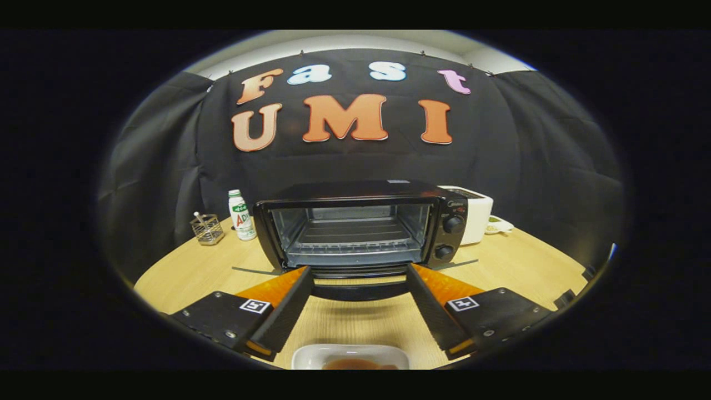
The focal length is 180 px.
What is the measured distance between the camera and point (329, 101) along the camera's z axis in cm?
65.2

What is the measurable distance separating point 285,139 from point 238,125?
0.32 m

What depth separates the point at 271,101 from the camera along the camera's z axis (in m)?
0.64

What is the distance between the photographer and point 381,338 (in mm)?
195

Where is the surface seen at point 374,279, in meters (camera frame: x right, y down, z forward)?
(0.031, 0.166, 0.341)

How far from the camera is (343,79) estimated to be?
1.993 feet

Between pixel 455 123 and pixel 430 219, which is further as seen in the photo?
pixel 455 123

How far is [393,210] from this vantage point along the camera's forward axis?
54.0cm

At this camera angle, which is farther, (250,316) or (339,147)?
(339,147)

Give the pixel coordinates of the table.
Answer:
(527, 261)

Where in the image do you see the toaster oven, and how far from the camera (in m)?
(361,225), 0.481 m

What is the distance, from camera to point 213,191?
0.80 metres

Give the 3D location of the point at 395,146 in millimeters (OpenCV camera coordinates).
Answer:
(158, -301, 725)

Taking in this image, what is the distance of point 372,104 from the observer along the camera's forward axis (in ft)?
2.16

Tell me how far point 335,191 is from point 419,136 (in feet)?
1.89

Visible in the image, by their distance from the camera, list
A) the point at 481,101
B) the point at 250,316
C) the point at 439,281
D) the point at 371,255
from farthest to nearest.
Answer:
the point at 481,101
the point at 371,255
the point at 439,281
the point at 250,316

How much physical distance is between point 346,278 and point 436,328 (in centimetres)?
28.5

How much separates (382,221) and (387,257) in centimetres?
15.8

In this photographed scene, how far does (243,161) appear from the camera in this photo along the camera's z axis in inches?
29.58
